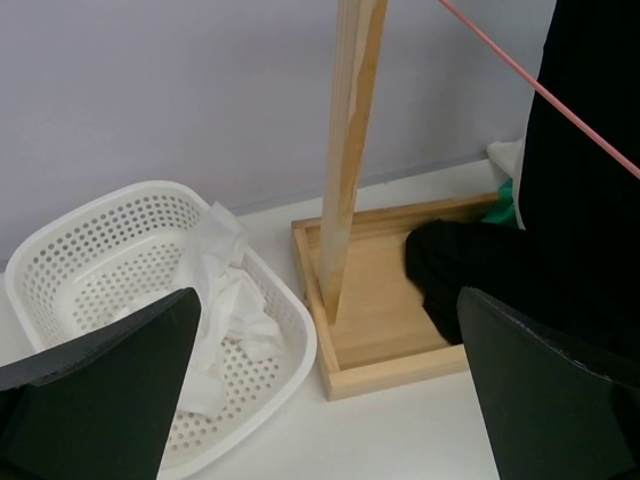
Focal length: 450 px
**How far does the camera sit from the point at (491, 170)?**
77.5 centimetres.

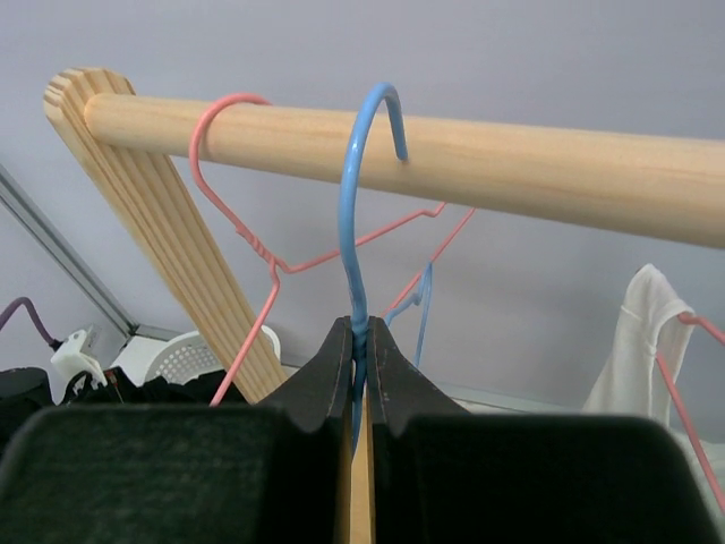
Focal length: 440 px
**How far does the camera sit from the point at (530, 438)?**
3.2 centimetres.

